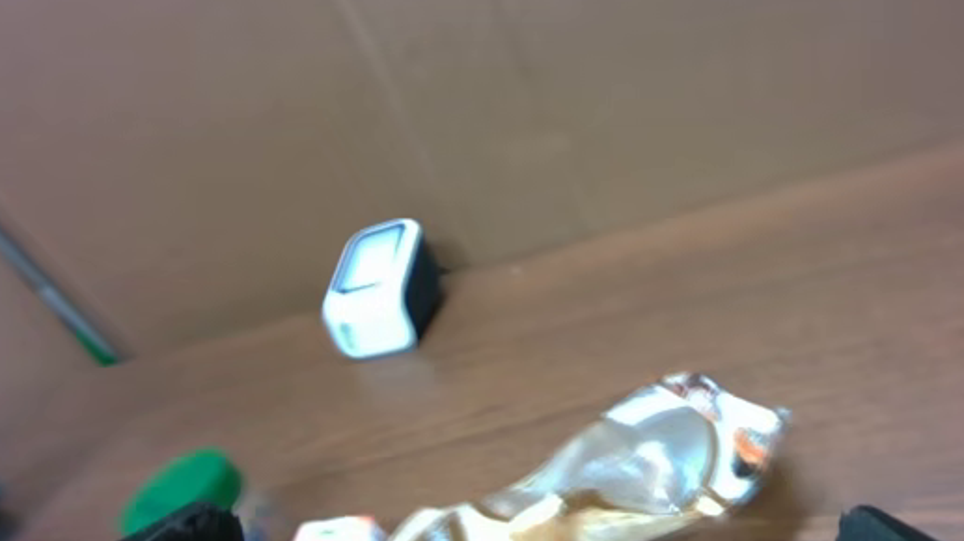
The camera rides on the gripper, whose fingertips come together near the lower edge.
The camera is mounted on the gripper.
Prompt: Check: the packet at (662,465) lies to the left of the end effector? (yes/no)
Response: no

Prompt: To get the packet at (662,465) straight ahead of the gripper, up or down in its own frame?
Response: Move the gripper down.

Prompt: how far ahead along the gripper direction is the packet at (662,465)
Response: The packet at (662,465): 15.3 centimeters.

